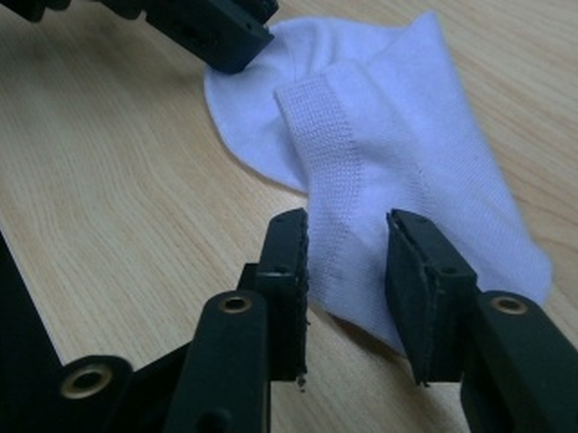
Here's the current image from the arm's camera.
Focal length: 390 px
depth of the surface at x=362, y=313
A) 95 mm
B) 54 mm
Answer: A
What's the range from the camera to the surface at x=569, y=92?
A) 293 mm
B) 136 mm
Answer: B
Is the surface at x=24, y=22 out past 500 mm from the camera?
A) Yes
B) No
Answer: B
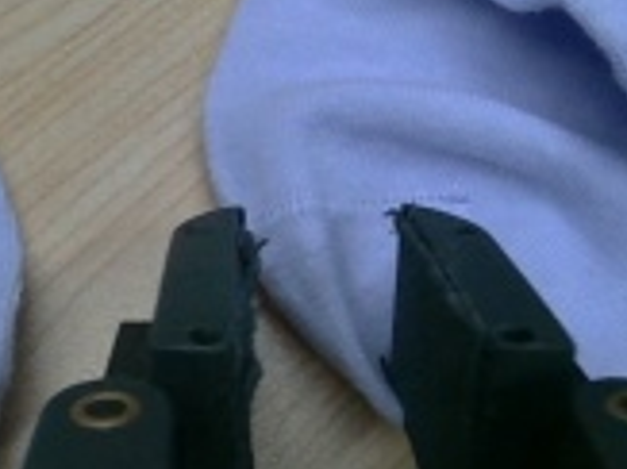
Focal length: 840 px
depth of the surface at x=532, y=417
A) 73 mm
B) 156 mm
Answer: A
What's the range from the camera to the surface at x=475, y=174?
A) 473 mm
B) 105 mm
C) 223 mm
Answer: B
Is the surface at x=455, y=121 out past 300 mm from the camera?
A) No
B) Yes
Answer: A
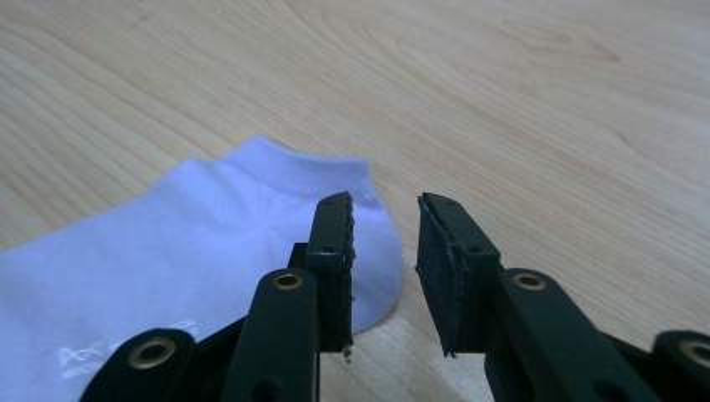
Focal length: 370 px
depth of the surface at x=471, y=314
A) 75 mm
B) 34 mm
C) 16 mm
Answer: A
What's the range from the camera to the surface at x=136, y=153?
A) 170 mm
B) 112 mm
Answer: A
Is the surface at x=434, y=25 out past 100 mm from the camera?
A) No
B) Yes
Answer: B
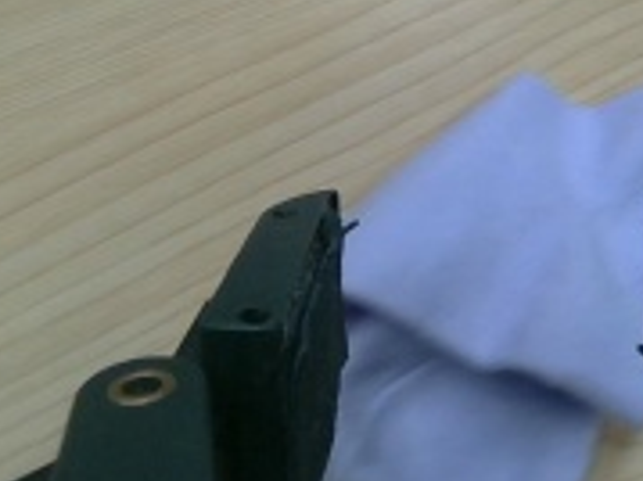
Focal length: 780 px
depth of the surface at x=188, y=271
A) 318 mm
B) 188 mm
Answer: B
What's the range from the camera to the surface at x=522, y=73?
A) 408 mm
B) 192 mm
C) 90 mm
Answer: B
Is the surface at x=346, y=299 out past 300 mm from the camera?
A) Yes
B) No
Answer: B
